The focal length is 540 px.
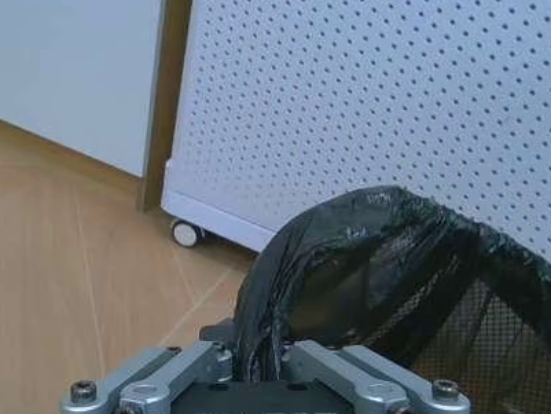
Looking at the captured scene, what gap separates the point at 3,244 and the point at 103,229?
0.157 m

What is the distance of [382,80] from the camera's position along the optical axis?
651 mm

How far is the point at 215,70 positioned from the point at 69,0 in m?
0.280

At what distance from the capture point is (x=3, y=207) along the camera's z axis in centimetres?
85.6

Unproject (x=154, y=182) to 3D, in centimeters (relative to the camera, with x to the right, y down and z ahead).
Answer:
(-20.4, -4.2, 89.9)

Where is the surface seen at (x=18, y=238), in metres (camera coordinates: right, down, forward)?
(-0.394, 0.049, 0.796)

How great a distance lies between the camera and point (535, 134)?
24.19 inches

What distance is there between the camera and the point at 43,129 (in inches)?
36.64

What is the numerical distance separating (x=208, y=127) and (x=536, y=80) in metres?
0.403

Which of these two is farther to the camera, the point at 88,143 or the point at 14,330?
the point at 88,143

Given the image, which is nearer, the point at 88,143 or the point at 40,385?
the point at 40,385

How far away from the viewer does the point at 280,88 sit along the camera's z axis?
70.1cm

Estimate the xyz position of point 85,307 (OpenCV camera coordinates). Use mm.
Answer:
(-255, 135, 707)

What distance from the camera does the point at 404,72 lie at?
2.091ft

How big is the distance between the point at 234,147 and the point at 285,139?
0.257ft

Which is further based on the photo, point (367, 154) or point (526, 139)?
point (367, 154)

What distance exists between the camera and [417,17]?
61.1 centimetres

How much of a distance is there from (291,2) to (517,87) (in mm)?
268

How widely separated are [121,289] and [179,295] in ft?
0.272

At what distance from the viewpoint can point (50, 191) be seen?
3.033 ft

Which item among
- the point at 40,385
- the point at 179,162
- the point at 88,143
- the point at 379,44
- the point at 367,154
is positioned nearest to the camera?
the point at 40,385

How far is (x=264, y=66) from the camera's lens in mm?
698

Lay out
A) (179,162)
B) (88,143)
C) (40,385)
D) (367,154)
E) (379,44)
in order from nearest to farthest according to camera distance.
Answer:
(40,385), (379,44), (367,154), (179,162), (88,143)
